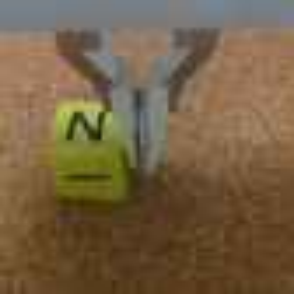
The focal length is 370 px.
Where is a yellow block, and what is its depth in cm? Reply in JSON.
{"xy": [85, 159], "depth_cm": 16.3}
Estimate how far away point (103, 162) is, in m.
0.16
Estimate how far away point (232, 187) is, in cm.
18.9
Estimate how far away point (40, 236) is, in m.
0.17
